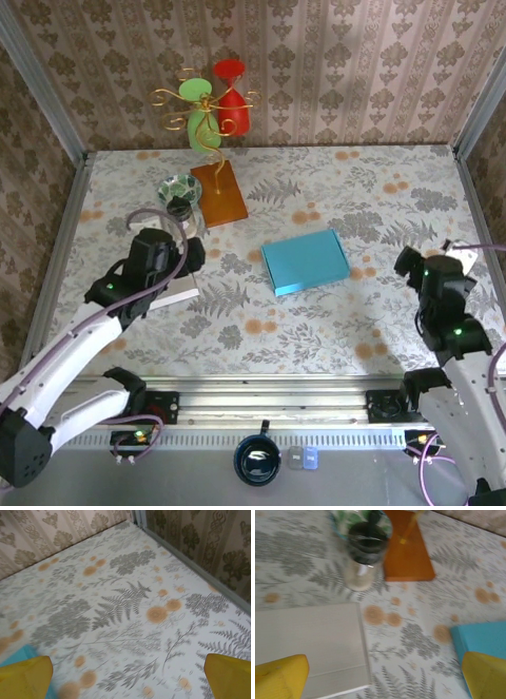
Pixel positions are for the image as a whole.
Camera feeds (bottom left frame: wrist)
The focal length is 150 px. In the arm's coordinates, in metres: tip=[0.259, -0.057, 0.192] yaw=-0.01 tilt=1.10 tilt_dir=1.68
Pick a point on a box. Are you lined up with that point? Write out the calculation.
Box: at (26, 652)
Where the gripper would land if lowered vertically: (153, 696)
Error right in the image ≈ -0.240 m
Error up in the image ≈ 0.082 m
Image right, in the arm's axes = (cos(yaw), sin(yaw)) = (cos(-0.01), sin(-0.01)) = (1.000, -0.010)
Image up, in the arm's axes = (-sin(yaw), cos(yaw)) = (0.010, 1.000)
Move = error right × image right + error up × image up = -0.240 × (1.000, -0.010) + 0.082 × (0.010, 1.000) = (-0.239, 0.084) m
Goal = tip + move = (0.259, -0.057) + (-0.239, 0.084) = (0.020, 0.027) m
Distance to move = √((-0.239)² + 0.084²) = 0.253 m
Lined up (within 0.02 m)? 0.253 ≥ 0.02, so no
